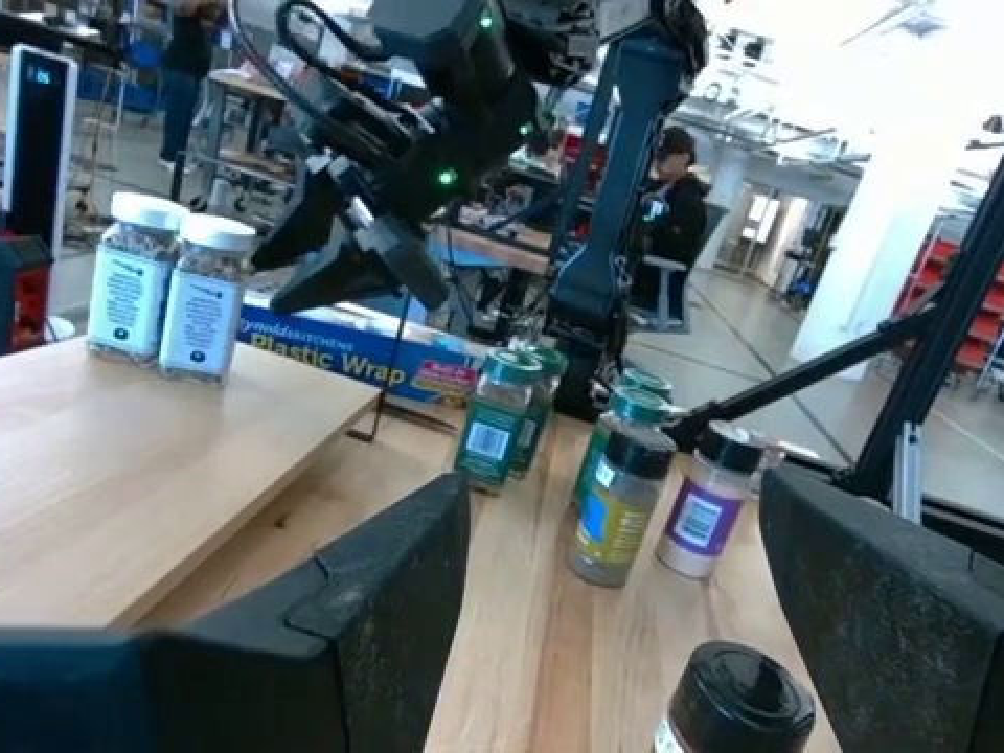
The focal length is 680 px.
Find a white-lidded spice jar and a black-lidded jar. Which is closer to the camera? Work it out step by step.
White-lidded spice jar: pixel (134, 252), depth ≈ 43.5 cm
Black-lidded jar: pixel (739, 710), depth ≈ 21.8 cm
Compare the depths: 21.8 < 43.5
Closer to the camera: black-lidded jar
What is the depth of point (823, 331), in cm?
436.6
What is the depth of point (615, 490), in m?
0.440
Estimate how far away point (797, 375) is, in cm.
76.8
